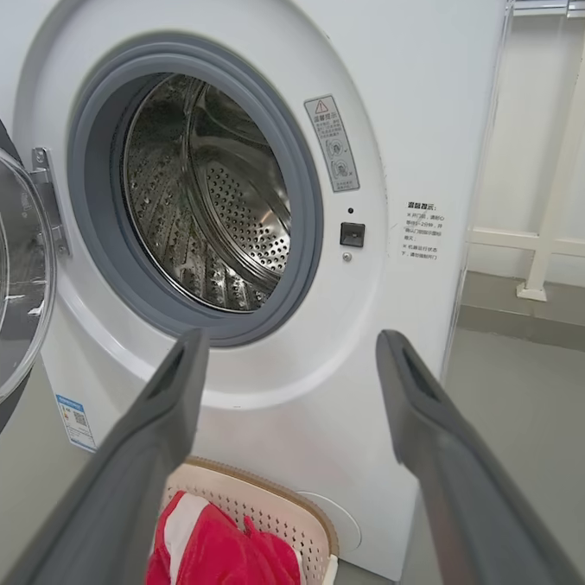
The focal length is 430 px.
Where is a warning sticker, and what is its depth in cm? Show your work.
Position in the image: (323, 112)
Opposite edges: (318, 98), (349, 190)
Apparent span = sqrt((349 - 318)^2 + (190 - 98)^2) = 97 px
Actual span ≈ 8.1 cm
Distance = focal length * actual span / apparent span = 430 * 8.1 / 97 = 35.9 cm
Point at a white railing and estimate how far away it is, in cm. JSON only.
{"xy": [542, 242], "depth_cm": 114.1}
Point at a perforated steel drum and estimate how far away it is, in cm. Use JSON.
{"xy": [207, 203], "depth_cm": 87.7}
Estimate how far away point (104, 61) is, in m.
0.439
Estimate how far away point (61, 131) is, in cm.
50.2
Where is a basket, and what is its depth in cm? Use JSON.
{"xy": [242, 495], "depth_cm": 56.1}
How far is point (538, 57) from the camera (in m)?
1.094
